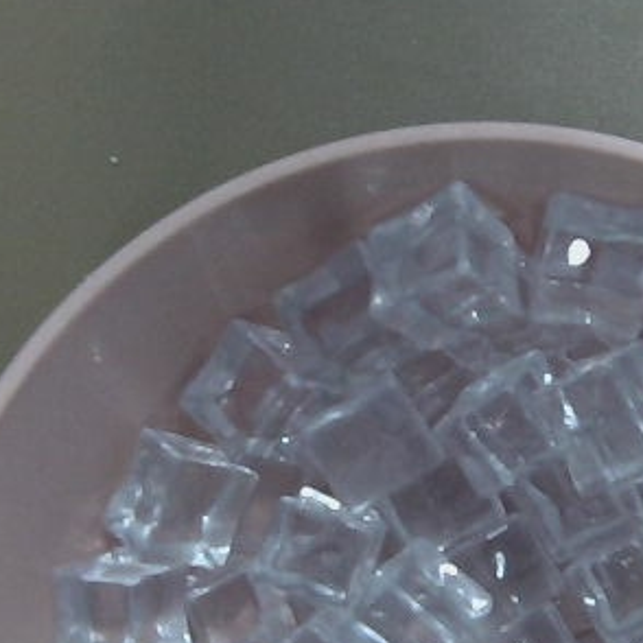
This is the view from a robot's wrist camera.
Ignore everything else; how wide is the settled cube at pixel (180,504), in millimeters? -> My estimate is 25 mm.
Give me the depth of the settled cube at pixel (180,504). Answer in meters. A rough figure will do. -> That's 0.21 m.
